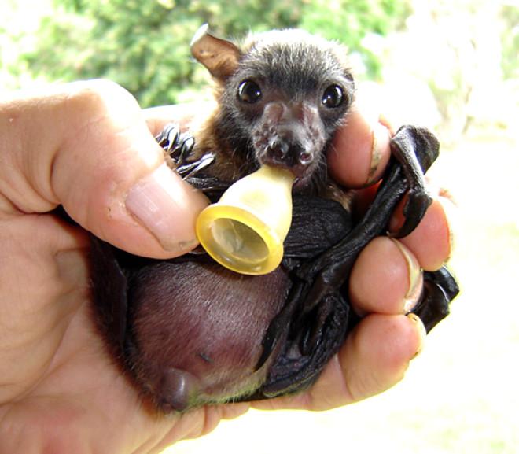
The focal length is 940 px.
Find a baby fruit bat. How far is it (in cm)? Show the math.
Pixel: (324, 241)
Edge pixels: (185, 407), (340, 49)
Apparent span = sqrt((340 - 185)^2 + (407 - 49)^2) = 390 px
Actual span: about 9.9 cm
Distance from the camera = focal length * actual span / apparent span = 940 * 9.9 / 390 = 23.9 cm
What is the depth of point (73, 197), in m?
0.21
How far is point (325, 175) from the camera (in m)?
0.26
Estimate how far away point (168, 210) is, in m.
0.21
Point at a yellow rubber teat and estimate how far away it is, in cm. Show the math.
Pixel: (249, 222)
Edge pixels: (222, 265), (283, 169)
Apparent span = sqrt((283 - 222)^2 + (265 - 169)^2) = 114 px
Actual span: about 2.4 cm
Distance from the camera = focal length * actual span / apparent span = 940 * 2.4 / 114 = 19.8 cm
